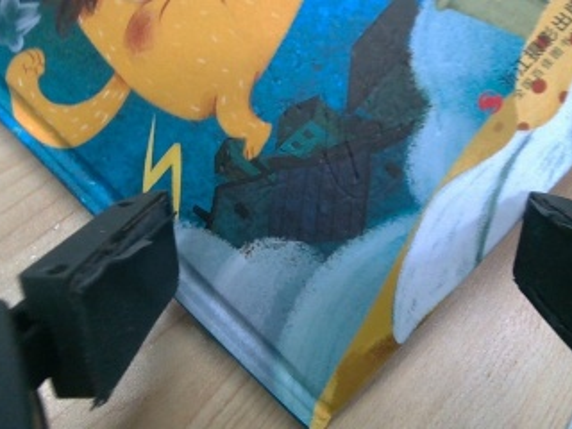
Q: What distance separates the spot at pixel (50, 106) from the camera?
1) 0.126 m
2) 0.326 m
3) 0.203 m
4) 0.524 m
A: 1
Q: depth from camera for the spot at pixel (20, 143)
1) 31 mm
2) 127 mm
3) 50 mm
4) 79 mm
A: 2
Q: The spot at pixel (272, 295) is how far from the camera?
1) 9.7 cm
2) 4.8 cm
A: 1
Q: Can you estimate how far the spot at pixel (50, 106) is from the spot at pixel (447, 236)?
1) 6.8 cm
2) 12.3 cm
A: 2
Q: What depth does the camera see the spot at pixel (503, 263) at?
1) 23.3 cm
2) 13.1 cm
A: 2
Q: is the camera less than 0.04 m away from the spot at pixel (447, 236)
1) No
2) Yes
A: 1
